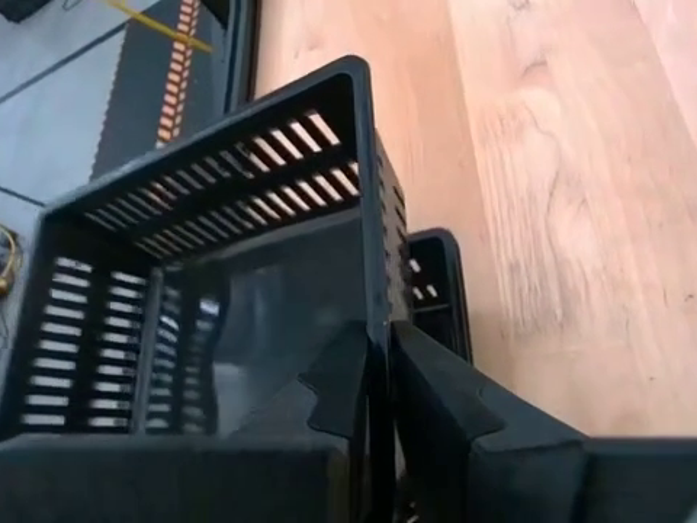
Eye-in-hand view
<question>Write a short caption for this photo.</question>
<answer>Gripper at the rim of a slotted container</answer>
<question>Is the spot at (179, 403) farther from the camera than the spot at (424, 102), or is it the other way around?</question>
<answer>the spot at (424, 102)</answer>
<question>Could you work out the distance between the black basket at pixel (215, 276) and the spot at (353, 69)?</question>
<answer>approx. 11 cm</answer>
<question>Can you tell if the black basket at pixel (215, 276) is more than 8 cm away from the camera?</question>
<answer>yes</answer>
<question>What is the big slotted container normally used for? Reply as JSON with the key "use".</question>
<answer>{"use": "holding and carrying items"}</answer>
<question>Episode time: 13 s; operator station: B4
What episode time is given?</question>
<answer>13 s</answer>
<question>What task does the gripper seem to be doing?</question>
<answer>Grasping a basket by its rim</answer>
